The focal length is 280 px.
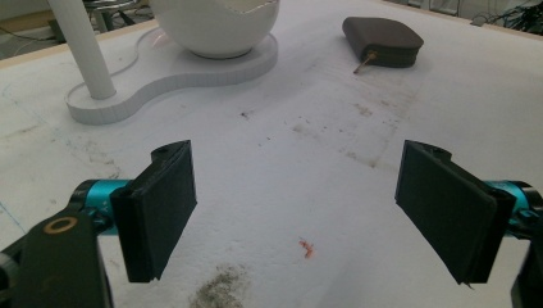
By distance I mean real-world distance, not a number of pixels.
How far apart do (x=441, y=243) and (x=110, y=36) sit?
45.2cm

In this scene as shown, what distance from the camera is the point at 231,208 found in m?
0.179

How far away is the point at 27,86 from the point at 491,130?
0.451 m

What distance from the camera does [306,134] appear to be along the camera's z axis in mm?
241

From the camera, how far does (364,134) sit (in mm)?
246

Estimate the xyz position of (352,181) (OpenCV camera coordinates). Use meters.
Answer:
(0.059, 0.020, 0.203)

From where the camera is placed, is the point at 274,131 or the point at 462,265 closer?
the point at 462,265

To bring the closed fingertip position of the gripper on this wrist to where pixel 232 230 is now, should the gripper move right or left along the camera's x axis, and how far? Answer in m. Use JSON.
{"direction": "left", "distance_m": 0.033}

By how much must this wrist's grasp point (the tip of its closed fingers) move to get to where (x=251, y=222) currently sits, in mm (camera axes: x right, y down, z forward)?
(-22, 35, 58)

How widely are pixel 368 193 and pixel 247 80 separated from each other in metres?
0.178

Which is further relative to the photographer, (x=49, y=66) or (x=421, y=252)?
(x=49, y=66)

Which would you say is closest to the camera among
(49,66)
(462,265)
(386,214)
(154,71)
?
(462,265)

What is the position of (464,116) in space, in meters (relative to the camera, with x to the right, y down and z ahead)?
(0.196, -0.039, 0.280)

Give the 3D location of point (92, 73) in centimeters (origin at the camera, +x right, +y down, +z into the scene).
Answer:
(-14.6, -6.6, 22.6)

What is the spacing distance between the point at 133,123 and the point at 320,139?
160 mm

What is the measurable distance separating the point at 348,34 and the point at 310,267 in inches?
13.30

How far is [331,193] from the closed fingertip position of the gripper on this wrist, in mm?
89

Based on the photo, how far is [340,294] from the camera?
0.143 meters

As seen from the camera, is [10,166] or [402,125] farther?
[402,125]

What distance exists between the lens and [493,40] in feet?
1.519

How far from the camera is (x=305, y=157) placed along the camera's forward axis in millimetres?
219

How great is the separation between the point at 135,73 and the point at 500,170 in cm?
33.7

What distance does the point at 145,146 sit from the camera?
0.216 meters

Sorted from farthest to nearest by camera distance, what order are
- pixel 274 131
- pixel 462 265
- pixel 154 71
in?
1. pixel 154 71
2. pixel 274 131
3. pixel 462 265

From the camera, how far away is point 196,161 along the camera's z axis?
20.8 cm

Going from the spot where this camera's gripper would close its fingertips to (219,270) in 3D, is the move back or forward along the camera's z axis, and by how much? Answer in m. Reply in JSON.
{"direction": "forward", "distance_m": 0.035}

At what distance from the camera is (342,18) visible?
49.6 centimetres
